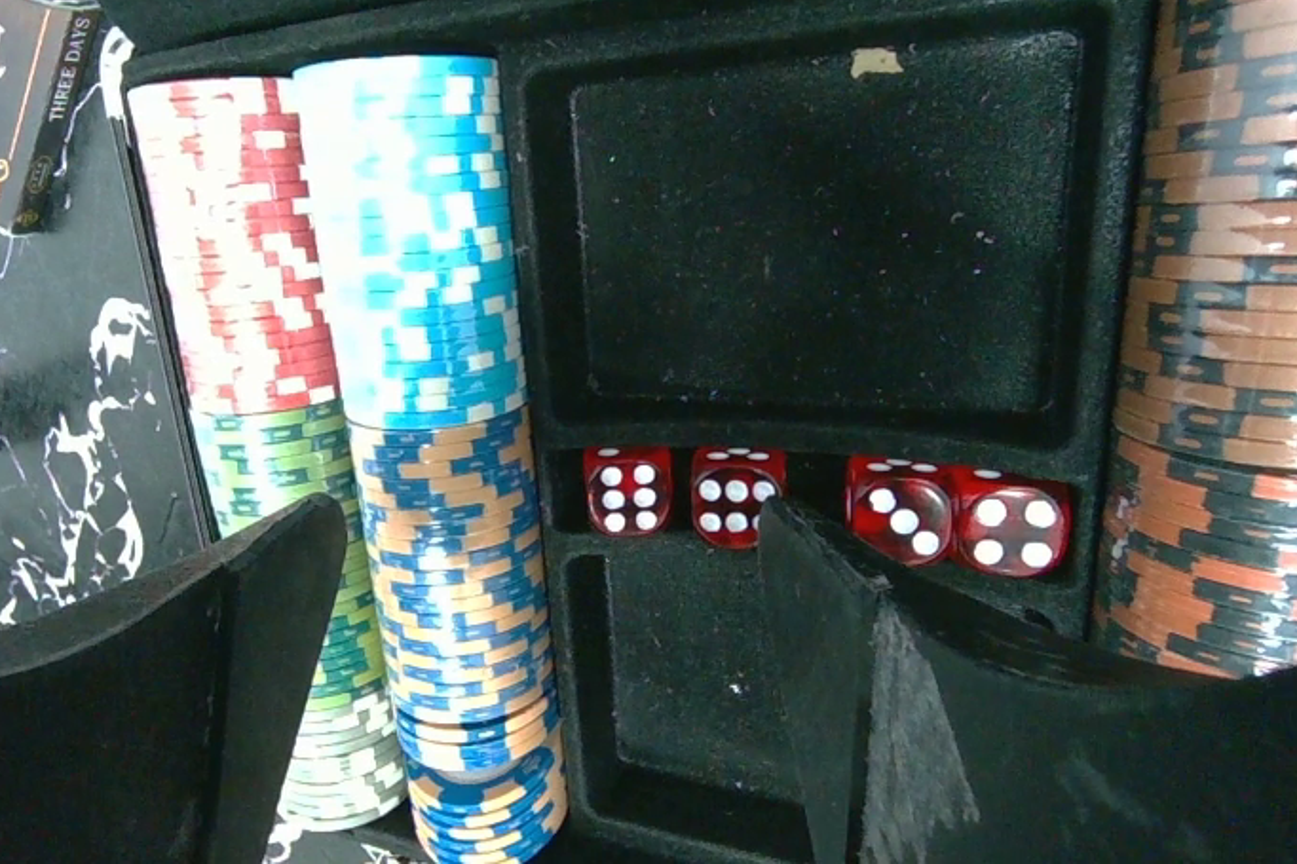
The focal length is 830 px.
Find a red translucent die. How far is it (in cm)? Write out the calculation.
Location: (739, 475)
Opposite edges: (738, 447), (738, 547)
Size in the image = 547 − 447 = 100 px
Real size ≈ 2.0 cm
Distance = focal length × real size / size in the image = 830 × 2.0 / 100 = 16.6 cm
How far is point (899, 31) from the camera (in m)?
0.133
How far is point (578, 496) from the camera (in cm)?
17.8
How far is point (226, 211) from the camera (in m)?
0.164
